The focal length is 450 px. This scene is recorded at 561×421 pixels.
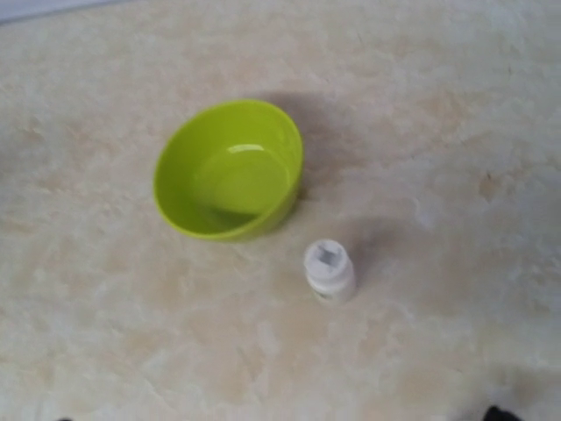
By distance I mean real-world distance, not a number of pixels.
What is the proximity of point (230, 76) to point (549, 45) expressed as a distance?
0.292 metres

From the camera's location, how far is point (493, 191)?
0.979 ft

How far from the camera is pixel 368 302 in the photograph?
29.1 centimetres

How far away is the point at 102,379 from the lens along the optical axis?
1.041ft

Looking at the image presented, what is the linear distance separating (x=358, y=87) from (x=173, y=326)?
0.246m

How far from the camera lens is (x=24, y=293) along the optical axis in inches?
14.76

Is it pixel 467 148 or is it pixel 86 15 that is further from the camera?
pixel 86 15

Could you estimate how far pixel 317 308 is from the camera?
0.978ft

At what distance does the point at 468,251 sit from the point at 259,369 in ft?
0.528

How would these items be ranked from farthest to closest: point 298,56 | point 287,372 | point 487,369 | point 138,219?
point 298,56, point 138,219, point 287,372, point 487,369

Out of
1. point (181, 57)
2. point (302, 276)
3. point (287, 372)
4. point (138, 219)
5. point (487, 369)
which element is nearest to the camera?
point (487, 369)

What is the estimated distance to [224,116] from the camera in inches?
13.38

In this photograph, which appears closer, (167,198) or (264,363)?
(264,363)

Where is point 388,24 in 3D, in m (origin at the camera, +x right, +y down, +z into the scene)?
(0.106, -0.174, 0.395)

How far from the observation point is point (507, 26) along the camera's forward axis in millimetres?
358

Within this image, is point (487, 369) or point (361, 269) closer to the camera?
point (487, 369)

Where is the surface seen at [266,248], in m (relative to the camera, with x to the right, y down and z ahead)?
(-0.007, 0.028, 0.328)

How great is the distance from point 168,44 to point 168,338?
1.049 feet

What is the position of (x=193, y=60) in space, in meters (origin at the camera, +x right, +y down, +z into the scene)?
(-0.086, -0.155, 0.446)

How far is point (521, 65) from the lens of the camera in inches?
13.26

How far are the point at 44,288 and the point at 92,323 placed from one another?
69 mm

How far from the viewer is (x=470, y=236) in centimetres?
29.0

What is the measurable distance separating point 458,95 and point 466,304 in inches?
6.72
